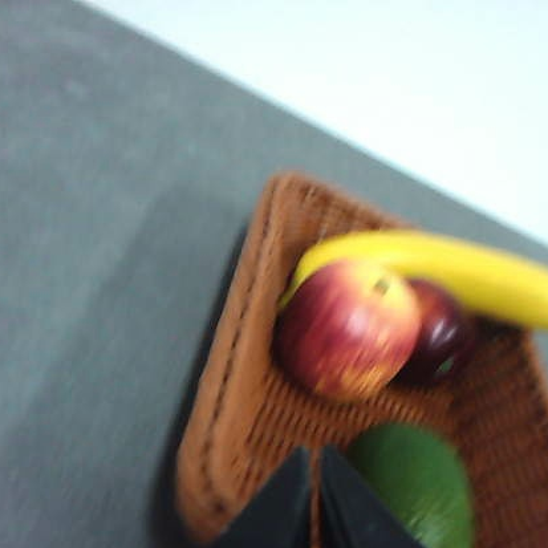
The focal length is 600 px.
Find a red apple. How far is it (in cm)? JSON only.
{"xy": [344, 328], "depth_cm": 29.4}
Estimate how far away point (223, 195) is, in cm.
46.7
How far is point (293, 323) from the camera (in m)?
0.31
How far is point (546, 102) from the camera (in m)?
0.65
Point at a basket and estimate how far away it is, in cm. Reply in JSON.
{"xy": [232, 384], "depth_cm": 22.9}
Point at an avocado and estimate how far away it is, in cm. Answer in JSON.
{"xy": [419, 488], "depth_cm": 24.0}
